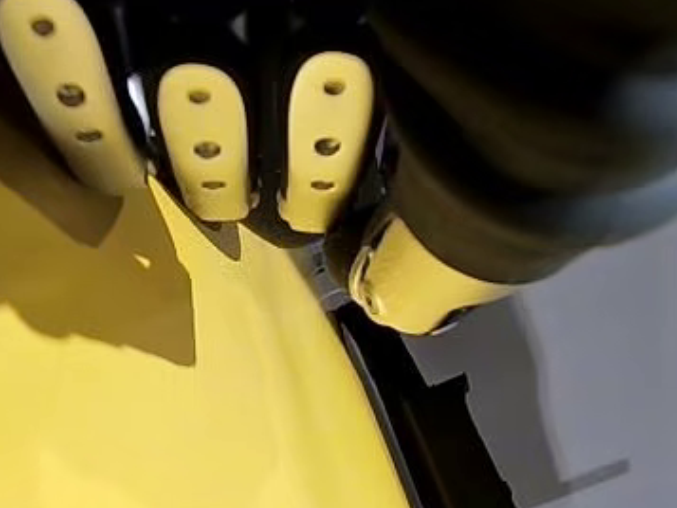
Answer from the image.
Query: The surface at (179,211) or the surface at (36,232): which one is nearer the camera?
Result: the surface at (36,232)
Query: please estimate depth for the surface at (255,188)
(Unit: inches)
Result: about 4.0 in
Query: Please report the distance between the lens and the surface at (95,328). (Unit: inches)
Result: about 3.0 in
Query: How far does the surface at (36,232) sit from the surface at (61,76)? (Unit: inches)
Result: about 0.9 in
